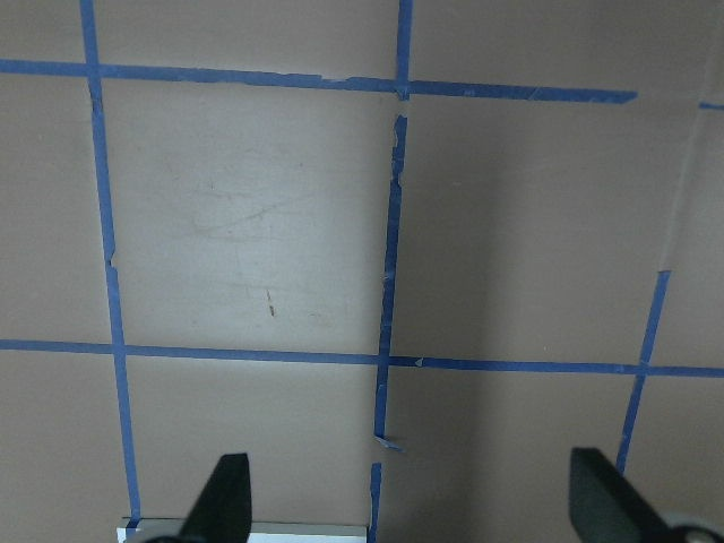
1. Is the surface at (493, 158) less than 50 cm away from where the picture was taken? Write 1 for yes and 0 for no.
1
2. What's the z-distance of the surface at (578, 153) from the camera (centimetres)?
42.7
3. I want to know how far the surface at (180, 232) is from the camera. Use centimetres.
44.4
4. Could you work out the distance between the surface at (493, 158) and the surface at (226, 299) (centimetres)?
25.8
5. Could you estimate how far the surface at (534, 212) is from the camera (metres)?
0.442
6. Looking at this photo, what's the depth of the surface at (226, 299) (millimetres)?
464
